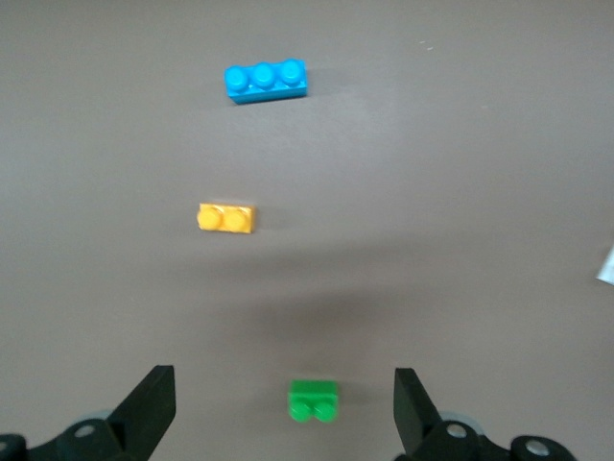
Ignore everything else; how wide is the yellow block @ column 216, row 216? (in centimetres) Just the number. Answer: 3.2
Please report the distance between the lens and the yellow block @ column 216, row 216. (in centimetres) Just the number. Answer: 44.8
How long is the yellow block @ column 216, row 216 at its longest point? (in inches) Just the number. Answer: 2.7
